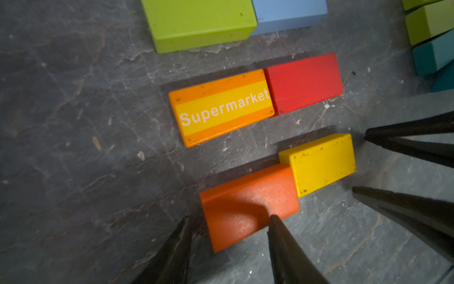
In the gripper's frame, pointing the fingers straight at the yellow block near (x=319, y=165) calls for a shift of 6.3 cm to the right and 2.1 cm up.
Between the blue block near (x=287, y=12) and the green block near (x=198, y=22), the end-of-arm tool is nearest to the green block.
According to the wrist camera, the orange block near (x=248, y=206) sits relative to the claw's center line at 1.2 cm up.
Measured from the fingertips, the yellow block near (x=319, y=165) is 7.3 cm away.
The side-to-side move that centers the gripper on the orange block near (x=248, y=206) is 1.1 cm to the right.
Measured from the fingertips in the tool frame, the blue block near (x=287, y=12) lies 3.8 cm to the right, 10.9 cm up and 6.4 cm forward.
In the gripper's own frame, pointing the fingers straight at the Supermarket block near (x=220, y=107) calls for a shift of 0.5 cm to the left and 6.2 cm up.
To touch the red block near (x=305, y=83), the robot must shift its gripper 5.1 cm to the right, 7.0 cm up and 4.9 cm forward.
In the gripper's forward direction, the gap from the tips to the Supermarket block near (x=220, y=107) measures 2.4 cm.
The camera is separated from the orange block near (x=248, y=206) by 9.3 cm.
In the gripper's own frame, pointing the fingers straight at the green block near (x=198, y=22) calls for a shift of 1.6 cm to the left and 10.1 cm up.
